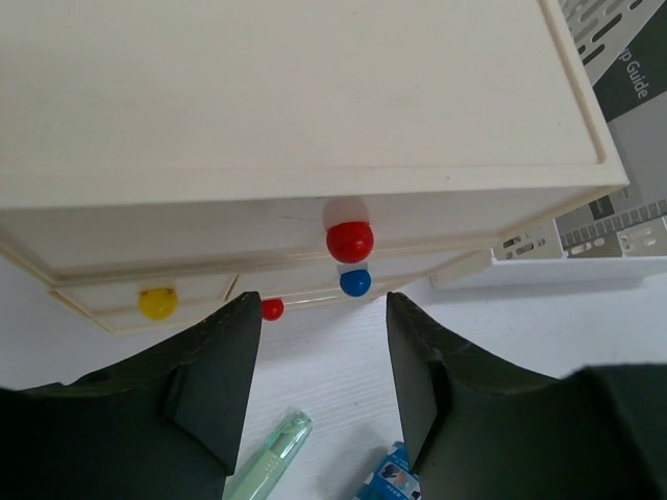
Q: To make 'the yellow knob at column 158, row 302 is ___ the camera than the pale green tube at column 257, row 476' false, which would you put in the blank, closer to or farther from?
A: Farther from
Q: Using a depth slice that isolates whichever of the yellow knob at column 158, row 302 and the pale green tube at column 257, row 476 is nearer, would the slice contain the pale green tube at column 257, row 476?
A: No
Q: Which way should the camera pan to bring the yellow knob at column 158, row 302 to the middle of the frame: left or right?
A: Left
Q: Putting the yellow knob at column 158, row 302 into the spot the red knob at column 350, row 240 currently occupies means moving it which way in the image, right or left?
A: Right
